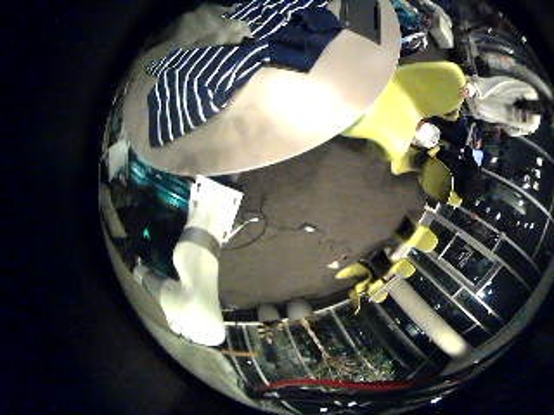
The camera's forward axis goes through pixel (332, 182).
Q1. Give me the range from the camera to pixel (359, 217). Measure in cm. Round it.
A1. 168 cm

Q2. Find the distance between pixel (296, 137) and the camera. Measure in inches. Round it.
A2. 10 in

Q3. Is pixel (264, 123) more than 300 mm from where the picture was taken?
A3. no

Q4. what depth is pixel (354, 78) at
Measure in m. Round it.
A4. 0.25 m

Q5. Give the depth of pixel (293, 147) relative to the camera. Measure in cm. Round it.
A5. 26 cm

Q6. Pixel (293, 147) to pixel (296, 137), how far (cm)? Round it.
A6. 2 cm

